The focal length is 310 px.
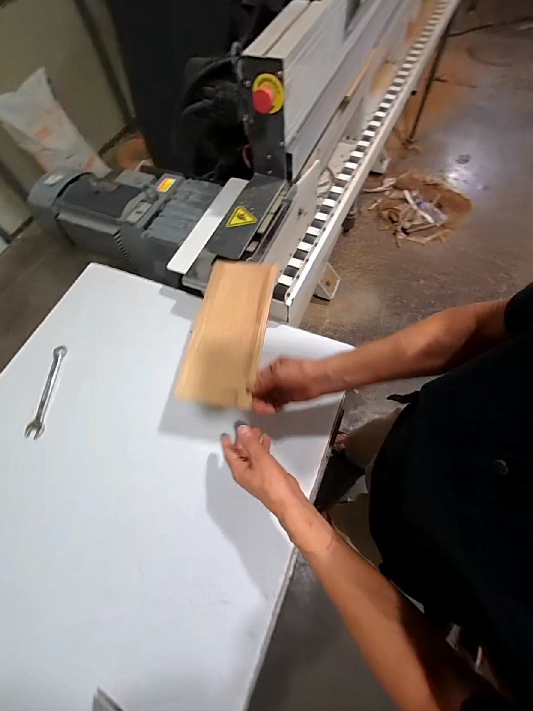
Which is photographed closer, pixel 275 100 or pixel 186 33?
pixel 275 100

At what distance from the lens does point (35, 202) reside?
89.8 centimetres

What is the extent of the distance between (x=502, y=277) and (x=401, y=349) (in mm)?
1934

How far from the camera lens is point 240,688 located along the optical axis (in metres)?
0.443

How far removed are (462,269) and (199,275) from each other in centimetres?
187.2

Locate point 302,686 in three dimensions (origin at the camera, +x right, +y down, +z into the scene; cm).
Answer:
(14.6, 135.3, 125.4)

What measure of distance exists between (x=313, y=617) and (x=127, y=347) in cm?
108.2

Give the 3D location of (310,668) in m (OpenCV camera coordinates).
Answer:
(0.191, 1.350, 1.322)

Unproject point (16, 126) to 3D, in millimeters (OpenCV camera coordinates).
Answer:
(-1579, -1447, 1937)

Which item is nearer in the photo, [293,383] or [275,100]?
[293,383]

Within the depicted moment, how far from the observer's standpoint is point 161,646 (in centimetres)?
47.1

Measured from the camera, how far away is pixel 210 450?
65.4 cm

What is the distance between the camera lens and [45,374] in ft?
2.166

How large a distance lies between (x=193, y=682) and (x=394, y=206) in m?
2.444

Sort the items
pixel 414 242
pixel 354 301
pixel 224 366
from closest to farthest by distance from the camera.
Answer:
1. pixel 224 366
2. pixel 354 301
3. pixel 414 242

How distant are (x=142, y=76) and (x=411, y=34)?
5.782 feet

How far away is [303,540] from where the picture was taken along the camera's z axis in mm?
387

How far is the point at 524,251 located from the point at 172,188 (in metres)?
2.157

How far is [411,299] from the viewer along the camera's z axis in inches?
70.84

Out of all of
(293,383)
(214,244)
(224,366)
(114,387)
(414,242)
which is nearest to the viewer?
(293,383)

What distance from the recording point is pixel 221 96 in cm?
75.0

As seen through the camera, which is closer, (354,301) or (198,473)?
(198,473)

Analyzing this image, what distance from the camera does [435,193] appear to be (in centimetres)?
212.4
